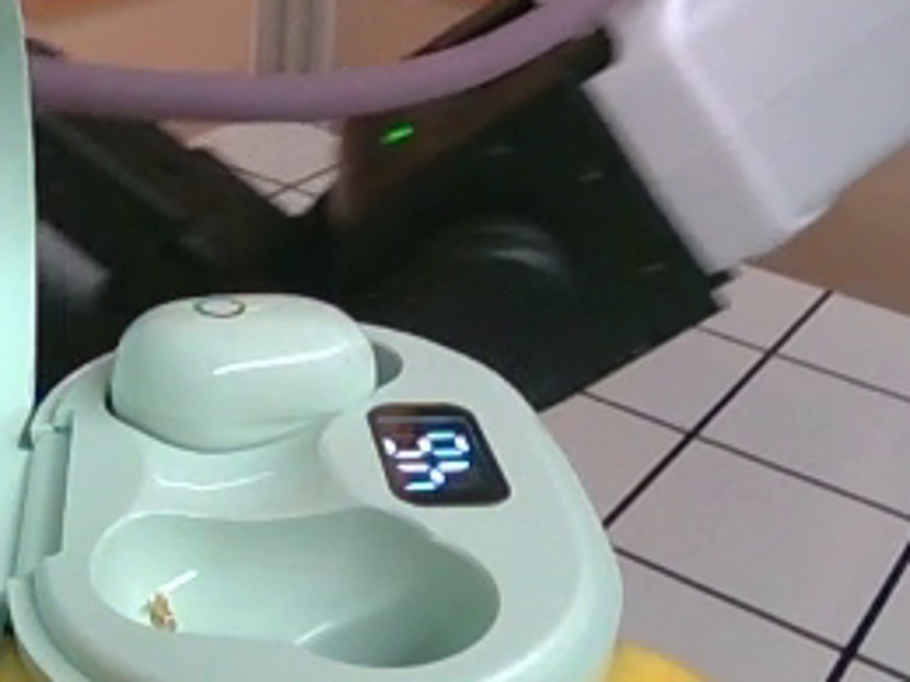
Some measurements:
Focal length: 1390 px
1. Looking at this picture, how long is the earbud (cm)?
Maybe 2.1 centimeters.
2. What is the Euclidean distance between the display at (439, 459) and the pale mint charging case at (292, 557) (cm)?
Roughly 1.4 centimeters in a straight line.
